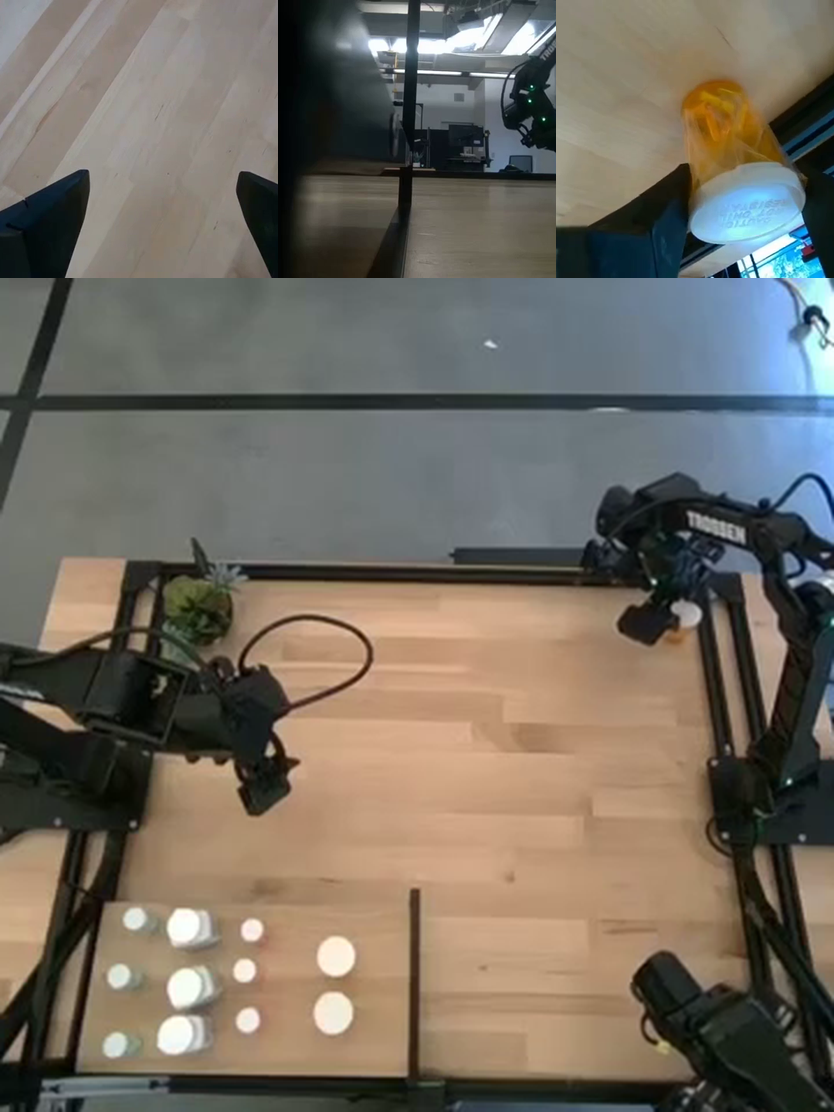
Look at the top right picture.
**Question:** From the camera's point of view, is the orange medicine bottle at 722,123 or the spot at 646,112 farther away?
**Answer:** spot at 646,112

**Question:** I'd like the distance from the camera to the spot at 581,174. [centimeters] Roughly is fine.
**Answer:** 15

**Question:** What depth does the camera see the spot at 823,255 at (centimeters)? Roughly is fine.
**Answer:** 8

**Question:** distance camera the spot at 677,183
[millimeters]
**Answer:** 90

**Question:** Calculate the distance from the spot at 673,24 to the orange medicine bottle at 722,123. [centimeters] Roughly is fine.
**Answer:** 4

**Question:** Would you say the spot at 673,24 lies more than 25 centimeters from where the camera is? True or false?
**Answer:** false

